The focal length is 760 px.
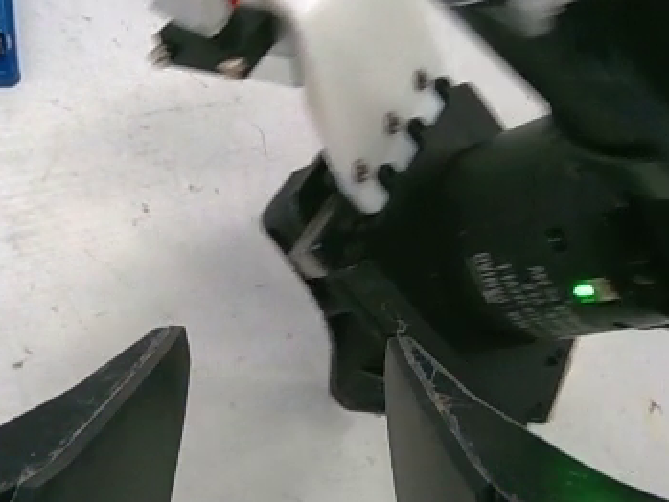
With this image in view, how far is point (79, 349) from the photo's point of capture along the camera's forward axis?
0.945ft

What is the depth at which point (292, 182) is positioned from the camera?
20.1 cm

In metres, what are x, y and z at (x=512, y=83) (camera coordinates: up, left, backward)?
(0.096, -0.102, -0.438)

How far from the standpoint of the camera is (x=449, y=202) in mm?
190

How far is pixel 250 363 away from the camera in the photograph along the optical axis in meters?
0.310

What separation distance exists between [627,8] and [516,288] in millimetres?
86

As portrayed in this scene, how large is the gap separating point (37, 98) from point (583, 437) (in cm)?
29.1

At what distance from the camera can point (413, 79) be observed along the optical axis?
0.658ft

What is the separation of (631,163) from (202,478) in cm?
20.9

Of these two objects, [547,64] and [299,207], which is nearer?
[547,64]

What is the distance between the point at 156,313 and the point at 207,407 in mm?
44

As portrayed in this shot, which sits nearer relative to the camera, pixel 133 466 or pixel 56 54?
pixel 133 466

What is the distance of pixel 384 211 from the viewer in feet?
0.616

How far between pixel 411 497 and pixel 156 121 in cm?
26.9

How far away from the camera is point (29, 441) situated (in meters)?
0.088

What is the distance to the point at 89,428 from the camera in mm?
93

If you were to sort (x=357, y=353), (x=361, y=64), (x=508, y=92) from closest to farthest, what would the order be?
(x=361, y=64) < (x=357, y=353) < (x=508, y=92)

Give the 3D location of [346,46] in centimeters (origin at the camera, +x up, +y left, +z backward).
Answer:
(4.7, -0.3, -17.7)

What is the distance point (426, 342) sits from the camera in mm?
190

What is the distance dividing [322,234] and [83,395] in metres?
0.087

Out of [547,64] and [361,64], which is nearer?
[547,64]

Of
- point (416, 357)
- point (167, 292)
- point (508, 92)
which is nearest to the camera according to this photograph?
point (416, 357)

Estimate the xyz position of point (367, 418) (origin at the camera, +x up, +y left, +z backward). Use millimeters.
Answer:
(-71, -13, -317)
